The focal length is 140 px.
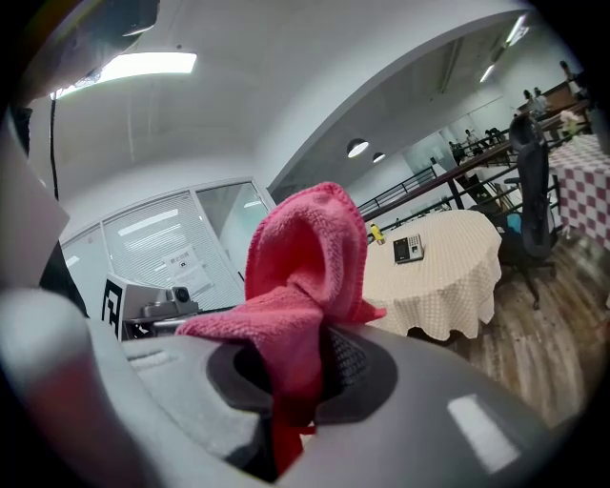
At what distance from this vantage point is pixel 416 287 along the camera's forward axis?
576 millimetres

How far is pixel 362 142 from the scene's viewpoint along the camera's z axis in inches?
108.30

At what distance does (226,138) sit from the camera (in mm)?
2290

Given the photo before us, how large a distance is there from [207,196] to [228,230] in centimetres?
61.2

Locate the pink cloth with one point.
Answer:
[303, 253]

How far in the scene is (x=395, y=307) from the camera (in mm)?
605

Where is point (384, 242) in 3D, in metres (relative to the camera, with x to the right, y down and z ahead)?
(0.764, -0.007, 1.303)

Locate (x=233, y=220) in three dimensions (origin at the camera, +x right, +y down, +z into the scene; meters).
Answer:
(-1.120, -0.351, 2.083)

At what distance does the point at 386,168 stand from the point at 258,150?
6604 mm

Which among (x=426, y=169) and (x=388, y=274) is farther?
(x=426, y=169)

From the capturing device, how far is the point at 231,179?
83.65 inches

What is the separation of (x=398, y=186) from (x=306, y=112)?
6643 mm

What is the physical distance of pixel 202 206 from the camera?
178.1 cm

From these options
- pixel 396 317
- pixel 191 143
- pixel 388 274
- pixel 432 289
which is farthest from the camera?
pixel 191 143

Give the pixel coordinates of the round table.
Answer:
(448, 281)

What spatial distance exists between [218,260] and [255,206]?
1.160m

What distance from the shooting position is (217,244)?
1.718 meters

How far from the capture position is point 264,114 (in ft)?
6.720

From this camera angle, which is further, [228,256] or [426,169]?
[426,169]
